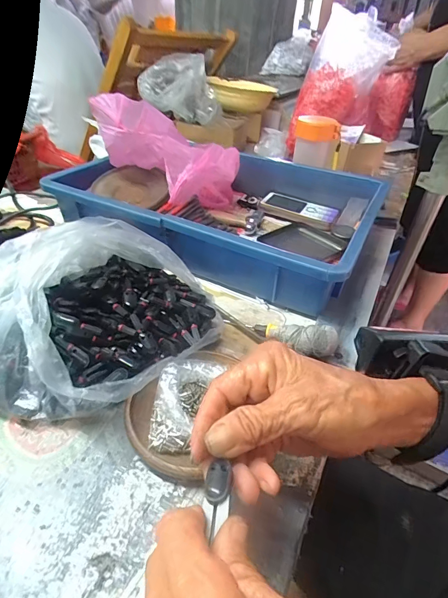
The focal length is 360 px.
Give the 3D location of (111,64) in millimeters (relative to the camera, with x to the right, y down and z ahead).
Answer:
(-261, -546, 833)

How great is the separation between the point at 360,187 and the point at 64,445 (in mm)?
513

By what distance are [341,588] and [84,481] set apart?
228 mm

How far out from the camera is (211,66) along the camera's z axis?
1.261 m

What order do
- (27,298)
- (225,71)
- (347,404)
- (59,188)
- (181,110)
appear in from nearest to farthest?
(347,404), (27,298), (59,188), (181,110), (225,71)

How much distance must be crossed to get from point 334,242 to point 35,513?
1.464 ft

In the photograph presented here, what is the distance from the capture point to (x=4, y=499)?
245 mm

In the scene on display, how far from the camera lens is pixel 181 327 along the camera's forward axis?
355 millimetres

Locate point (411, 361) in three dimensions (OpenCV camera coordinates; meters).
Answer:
(0.128, 0.043, 0.245)

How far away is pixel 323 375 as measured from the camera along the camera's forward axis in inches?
8.23

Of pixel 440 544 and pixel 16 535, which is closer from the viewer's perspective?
pixel 16 535

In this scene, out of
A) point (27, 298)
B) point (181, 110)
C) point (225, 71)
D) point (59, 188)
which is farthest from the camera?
point (225, 71)

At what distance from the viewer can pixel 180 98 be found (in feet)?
2.458

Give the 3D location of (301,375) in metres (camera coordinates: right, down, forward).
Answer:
(0.045, 0.045, 0.209)

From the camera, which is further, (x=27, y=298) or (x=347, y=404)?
(x=27, y=298)

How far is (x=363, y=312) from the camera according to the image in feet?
1.317

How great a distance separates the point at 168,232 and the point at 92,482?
0.880ft

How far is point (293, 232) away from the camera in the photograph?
543 mm

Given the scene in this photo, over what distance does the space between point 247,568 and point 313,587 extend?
215mm

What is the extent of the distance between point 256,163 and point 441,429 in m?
0.498

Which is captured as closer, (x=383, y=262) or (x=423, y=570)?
(x=423, y=570)

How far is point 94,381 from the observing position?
0.305m

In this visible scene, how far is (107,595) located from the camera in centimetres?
20.8
